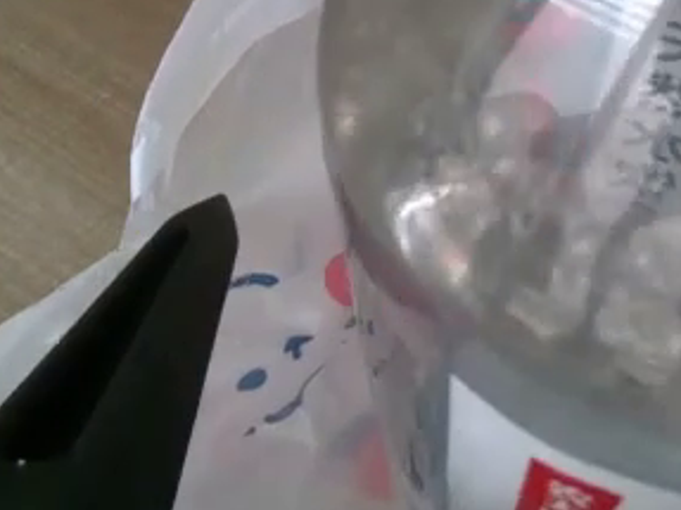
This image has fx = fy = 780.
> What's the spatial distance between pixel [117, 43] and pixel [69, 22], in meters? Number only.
0.021
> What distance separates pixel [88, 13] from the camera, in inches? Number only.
11.2
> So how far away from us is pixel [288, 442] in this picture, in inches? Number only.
6.3
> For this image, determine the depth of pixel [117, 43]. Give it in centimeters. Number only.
27.5
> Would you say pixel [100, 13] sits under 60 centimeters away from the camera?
yes
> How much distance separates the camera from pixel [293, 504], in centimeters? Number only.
16.1
